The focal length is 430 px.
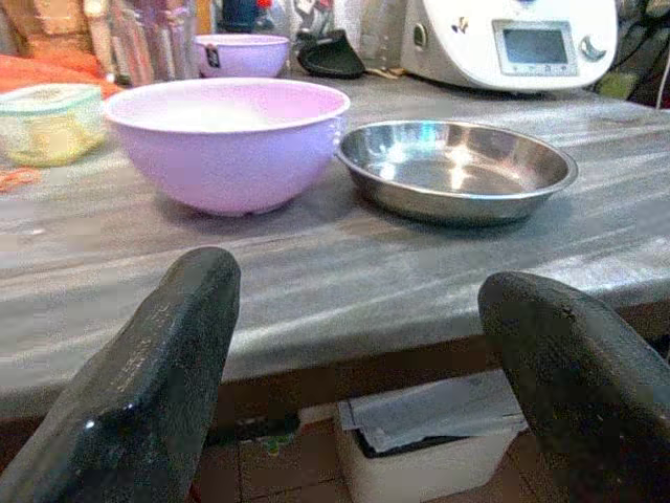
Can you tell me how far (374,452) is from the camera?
0.645 metres

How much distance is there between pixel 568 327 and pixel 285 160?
0.174 m

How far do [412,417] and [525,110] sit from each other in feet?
1.537

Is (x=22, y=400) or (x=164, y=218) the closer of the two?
(x=22, y=400)

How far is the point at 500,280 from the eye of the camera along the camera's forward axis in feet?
0.316

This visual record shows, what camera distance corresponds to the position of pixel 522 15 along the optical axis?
568 millimetres

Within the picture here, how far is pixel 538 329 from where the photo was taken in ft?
0.260

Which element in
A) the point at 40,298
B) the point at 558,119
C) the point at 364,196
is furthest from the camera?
the point at 558,119

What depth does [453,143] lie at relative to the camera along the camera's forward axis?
12.82 inches

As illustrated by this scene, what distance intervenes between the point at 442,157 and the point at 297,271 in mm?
168

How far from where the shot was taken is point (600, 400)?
63 millimetres

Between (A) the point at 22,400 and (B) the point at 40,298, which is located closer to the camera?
(A) the point at 22,400

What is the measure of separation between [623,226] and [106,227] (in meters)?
0.309

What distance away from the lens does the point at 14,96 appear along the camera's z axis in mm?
323

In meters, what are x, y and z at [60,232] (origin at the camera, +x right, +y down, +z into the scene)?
(-0.157, -0.010, 0.239)

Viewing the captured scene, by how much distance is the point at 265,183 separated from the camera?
228 millimetres

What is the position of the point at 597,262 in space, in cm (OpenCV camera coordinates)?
(13.7, 0.6, 22.5)

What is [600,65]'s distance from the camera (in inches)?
22.89

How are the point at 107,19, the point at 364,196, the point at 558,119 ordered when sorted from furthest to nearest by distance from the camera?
the point at 107,19
the point at 558,119
the point at 364,196

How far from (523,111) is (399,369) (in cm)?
43.3

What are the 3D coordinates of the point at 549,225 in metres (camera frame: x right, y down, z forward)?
(0.128, -0.015, 0.259)

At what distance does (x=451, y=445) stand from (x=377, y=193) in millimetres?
605

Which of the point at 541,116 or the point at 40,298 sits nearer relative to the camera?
the point at 40,298
